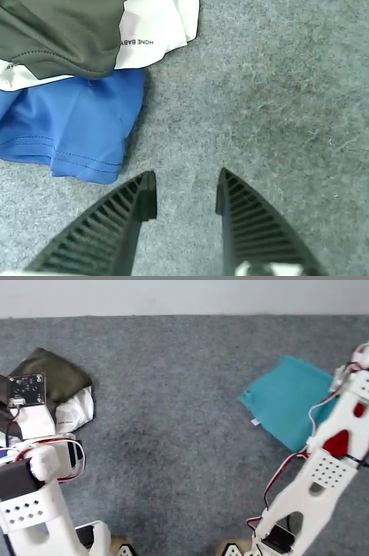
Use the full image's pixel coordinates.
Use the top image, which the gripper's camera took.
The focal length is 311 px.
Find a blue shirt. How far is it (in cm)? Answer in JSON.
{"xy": [65, 129], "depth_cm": 23.3}
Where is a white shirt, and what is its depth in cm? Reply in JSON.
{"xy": [157, 25], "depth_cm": 24.8}
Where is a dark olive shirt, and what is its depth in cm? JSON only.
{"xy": [36, 12], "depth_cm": 20.0}
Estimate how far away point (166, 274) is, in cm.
25.2
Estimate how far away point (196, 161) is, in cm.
26.5
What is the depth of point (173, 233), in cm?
25.8
